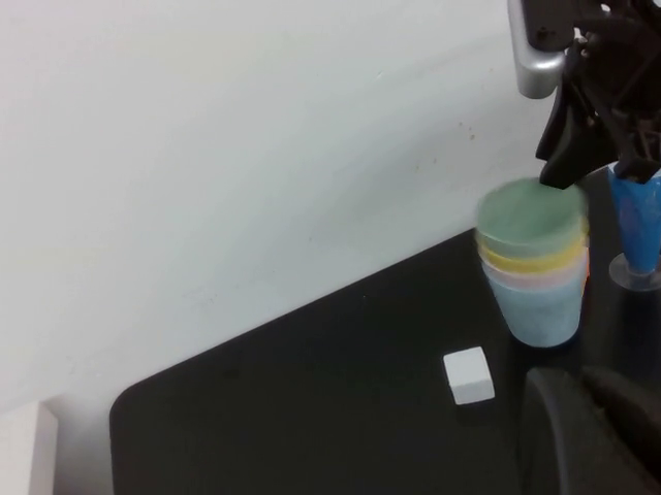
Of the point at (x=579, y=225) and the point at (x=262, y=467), the point at (x=262, y=467) is lower.
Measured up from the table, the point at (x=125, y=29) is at 13 inches.
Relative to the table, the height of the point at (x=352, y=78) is 9 inches.
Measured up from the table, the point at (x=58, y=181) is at 10 inches.
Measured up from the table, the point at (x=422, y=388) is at 0 inches.
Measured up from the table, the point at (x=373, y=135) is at 6 inches.
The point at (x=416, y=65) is 8 inches above the table.
